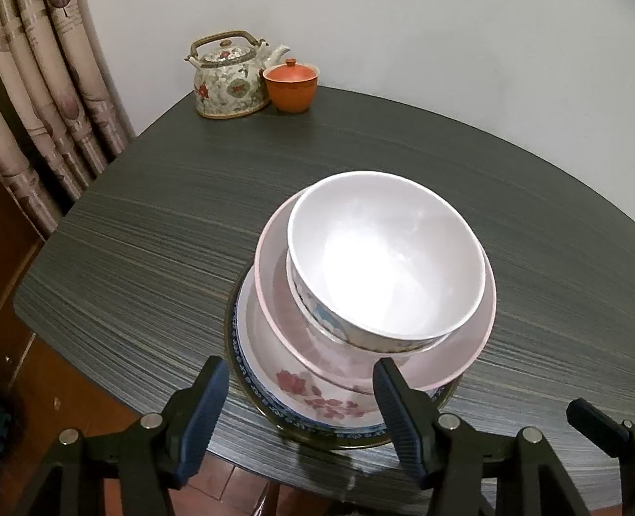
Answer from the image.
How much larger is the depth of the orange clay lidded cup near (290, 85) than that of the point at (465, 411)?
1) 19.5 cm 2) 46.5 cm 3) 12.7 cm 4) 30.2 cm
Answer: 1
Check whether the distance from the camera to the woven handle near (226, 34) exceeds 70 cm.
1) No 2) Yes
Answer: 1
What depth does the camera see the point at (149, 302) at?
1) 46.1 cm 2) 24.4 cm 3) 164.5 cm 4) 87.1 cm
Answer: 2
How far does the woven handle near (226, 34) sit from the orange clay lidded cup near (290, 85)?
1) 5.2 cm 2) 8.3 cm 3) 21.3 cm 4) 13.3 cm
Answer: 3
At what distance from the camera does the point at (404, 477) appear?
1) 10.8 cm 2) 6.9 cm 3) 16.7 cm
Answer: 3
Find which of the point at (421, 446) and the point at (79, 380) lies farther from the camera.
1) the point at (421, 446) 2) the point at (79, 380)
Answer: 2
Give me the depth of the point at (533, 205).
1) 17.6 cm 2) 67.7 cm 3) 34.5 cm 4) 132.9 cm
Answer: 3
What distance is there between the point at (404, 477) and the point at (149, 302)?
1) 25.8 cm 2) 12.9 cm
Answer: 1
